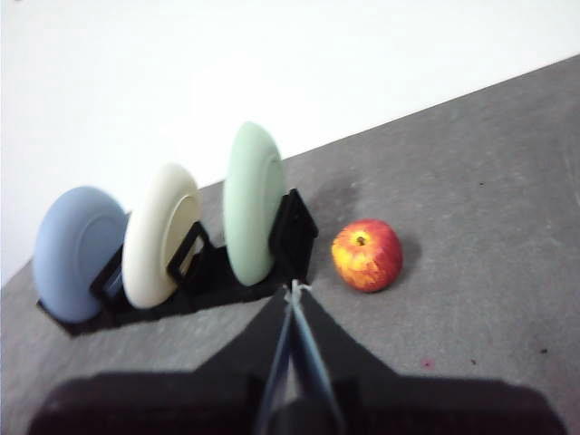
Operator: How far sideways must you move the gripper to be aligned with the plate seen at <255, 188> in cm? A rough figure will do.
Robot: 4 left
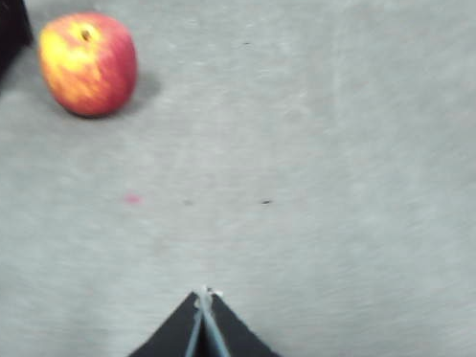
Operator: How far sideways must you move the gripper to be aligned with the apple seen at <86, 49> in cm? A rough figure will do.
Robot: 9 left
